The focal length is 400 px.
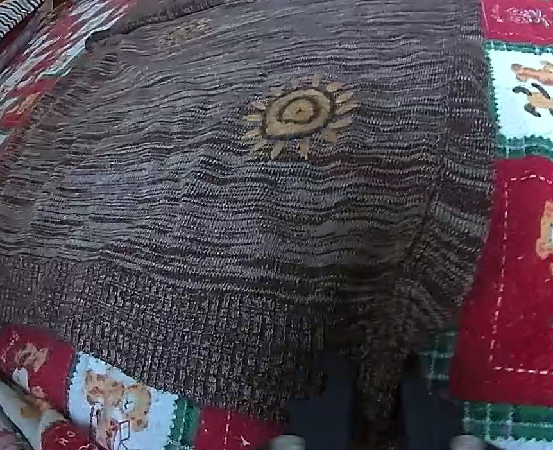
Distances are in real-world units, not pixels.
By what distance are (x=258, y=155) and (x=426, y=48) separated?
0.348ft

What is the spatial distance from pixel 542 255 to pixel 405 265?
0.05 m

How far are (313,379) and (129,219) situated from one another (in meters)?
0.12

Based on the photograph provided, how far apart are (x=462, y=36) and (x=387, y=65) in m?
0.05

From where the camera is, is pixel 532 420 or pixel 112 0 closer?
pixel 532 420

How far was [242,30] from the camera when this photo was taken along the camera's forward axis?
0.904 ft

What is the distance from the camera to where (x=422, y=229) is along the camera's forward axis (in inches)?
5.07

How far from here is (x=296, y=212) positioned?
0.15m

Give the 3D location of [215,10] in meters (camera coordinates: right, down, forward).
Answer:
(-0.071, -0.212, 0.351)

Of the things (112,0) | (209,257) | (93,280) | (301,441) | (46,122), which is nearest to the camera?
(301,441)

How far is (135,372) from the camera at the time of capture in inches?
5.95

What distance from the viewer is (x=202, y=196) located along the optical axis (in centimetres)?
17.4

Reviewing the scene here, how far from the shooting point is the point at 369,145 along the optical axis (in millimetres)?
156

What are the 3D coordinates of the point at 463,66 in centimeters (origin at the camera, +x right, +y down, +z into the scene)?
(8.7, -8.1, 16.7)

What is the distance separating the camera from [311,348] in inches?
4.91

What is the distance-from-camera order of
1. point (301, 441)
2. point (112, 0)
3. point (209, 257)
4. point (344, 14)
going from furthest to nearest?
1. point (112, 0)
2. point (344, 14)
3. point (209, 257)
4. point (301, 441)

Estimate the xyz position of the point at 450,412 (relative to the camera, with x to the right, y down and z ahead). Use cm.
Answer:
(4.1, 4.6, 8.1)

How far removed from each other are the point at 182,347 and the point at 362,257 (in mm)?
76

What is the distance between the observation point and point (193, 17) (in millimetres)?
361

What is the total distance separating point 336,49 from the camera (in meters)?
0.21

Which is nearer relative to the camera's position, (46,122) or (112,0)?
(46,122)

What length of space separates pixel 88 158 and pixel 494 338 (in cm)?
24.4

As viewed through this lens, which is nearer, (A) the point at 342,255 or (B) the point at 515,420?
(B) the point at 515,420
